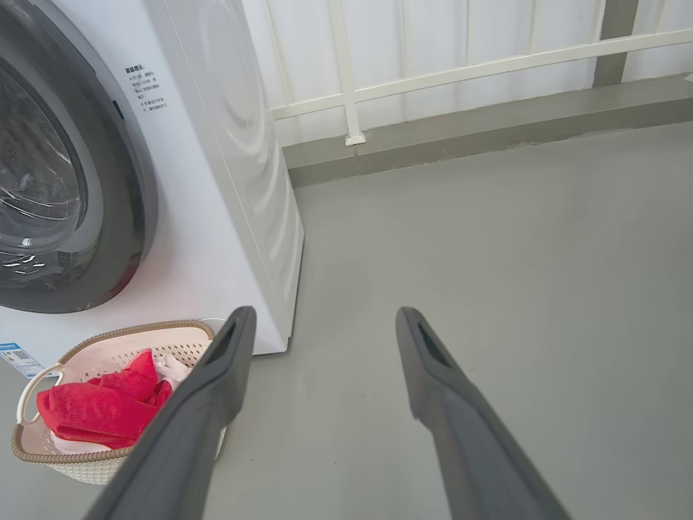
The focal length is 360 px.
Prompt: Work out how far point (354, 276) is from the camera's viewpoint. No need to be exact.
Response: Point (354, 276) is at a depth of 788 mm.

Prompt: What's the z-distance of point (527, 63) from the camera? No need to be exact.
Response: From where the picture was taken, point (527, 63) is about 1129 mm away.

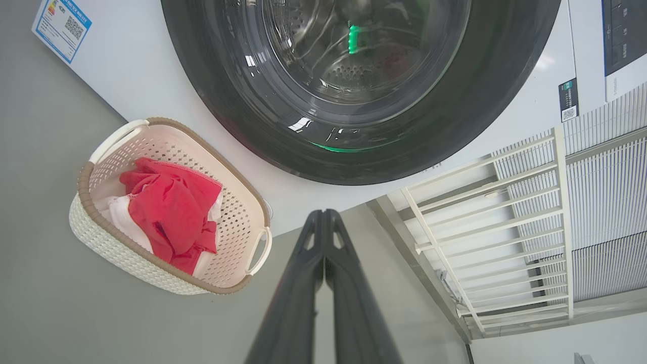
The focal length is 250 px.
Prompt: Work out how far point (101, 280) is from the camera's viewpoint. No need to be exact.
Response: Point (101, 280) is at a depth of 349 mm.

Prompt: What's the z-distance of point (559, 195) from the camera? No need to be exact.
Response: From where the picture was taken, point (559, 195) is about 1417 mm away.

